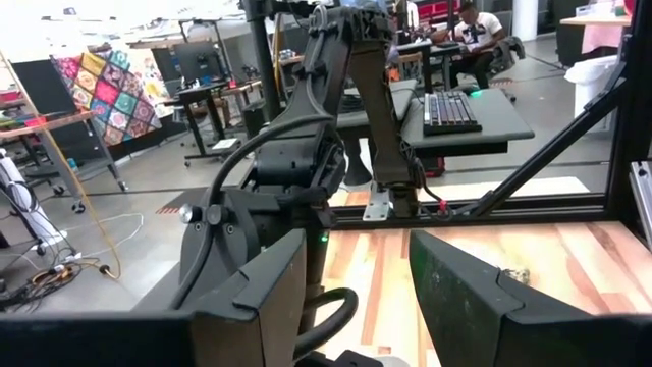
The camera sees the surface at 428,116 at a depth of 1003 mm.
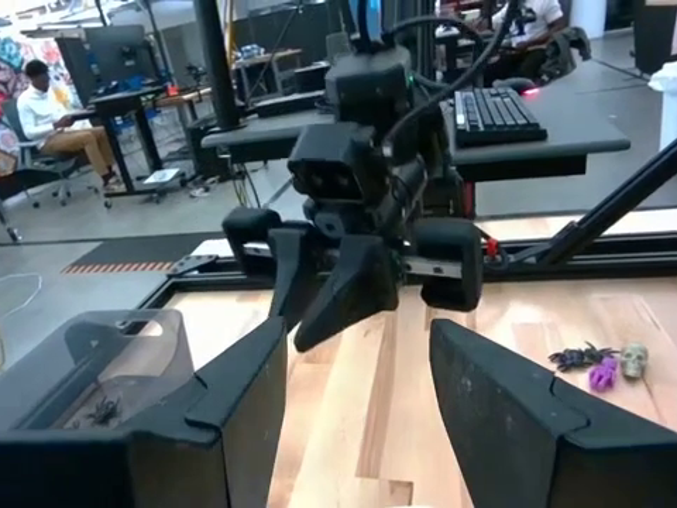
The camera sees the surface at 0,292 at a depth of 2867 mm.
